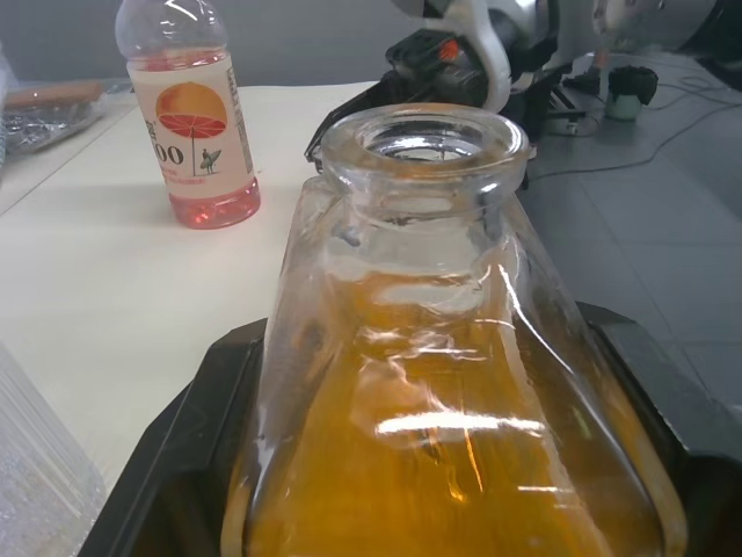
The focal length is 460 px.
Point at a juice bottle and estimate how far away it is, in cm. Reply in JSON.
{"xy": [171, 41], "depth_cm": 26.1}
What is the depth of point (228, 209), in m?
0.320
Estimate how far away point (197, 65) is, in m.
0.270
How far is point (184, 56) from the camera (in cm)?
26.5
